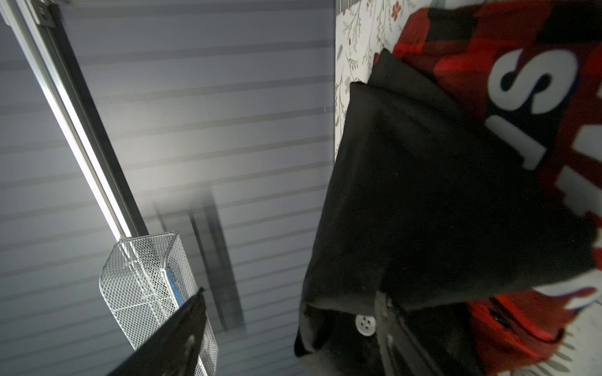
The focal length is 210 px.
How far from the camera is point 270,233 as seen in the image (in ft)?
1.766

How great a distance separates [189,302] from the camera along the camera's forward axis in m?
0.087

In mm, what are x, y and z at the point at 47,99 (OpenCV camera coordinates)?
(-393, -127, 310)

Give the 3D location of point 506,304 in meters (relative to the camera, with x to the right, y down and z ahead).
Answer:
(0.128, 0.068, 0.140)

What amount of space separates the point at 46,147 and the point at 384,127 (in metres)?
0.551

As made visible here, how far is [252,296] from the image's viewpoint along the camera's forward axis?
60.6 centimetres

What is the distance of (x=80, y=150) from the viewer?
0.342 meters

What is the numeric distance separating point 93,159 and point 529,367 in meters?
0.572

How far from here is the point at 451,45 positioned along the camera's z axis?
155mm

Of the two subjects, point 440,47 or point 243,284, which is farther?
point 243,284

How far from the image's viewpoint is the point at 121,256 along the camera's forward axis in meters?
0.392

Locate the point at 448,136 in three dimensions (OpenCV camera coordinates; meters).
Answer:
(0.094, -0.031, 0.140)

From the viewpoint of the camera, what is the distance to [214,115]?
1.324 ft

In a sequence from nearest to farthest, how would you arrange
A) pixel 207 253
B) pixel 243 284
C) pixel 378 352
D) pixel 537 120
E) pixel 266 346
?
pixel 537 120 < pixel 378 352 < pixel 207 253 < pixel 243 284 < pixel 266 346

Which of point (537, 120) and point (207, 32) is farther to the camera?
point (207, 32)

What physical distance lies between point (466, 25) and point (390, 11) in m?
0.111

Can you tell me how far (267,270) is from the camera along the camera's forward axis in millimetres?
582

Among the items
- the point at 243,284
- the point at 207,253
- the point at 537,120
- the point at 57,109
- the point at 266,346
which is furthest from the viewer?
the point at 266,346

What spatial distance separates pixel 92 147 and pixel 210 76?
0.764 ft

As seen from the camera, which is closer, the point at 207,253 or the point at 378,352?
the point at 378,352

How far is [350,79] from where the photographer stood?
0.331m

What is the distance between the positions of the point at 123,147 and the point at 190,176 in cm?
12.3
